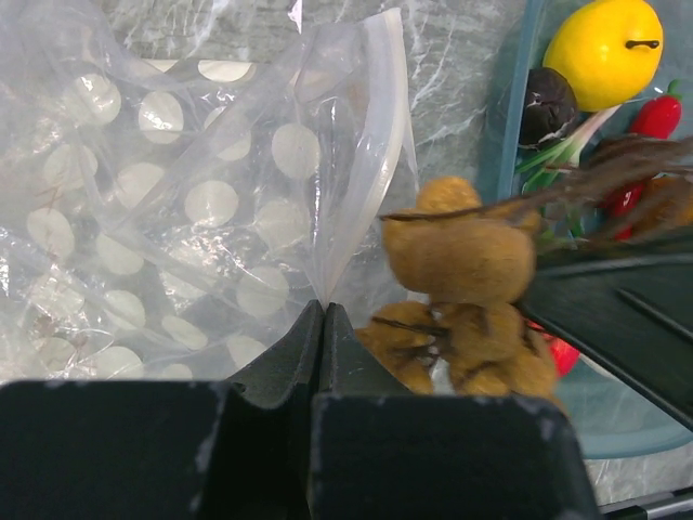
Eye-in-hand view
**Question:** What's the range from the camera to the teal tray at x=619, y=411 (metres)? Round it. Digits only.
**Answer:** 0.42

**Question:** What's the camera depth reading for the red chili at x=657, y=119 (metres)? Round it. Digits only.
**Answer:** 0.37

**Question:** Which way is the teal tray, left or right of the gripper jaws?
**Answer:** right

